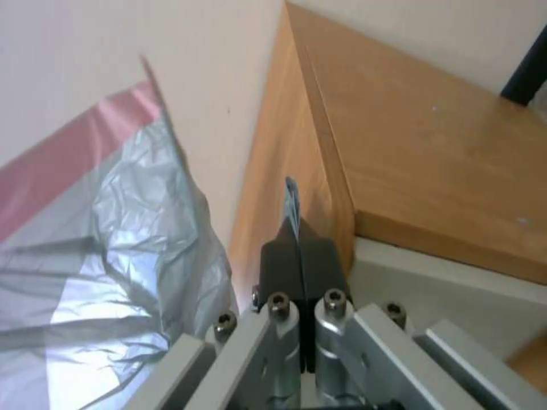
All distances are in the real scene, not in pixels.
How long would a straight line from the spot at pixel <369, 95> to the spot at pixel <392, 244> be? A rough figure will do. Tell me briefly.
I'd say 0.14 m.

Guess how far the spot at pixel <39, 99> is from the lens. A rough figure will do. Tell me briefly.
About 0.42 m.

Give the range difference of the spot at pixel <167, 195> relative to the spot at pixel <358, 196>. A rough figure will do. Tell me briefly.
The spot at pixel <167, 195> sits 0.04 m further back.

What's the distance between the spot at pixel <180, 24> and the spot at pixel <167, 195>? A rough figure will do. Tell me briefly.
It's about 0.29 m.

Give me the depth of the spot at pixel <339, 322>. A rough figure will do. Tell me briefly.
The depth is 0.09 m.

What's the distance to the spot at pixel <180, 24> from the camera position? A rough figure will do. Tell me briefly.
That's 0.39 m.

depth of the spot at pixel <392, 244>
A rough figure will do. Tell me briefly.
The camera is 0.14 m from the spot at pixel <392, 244>.

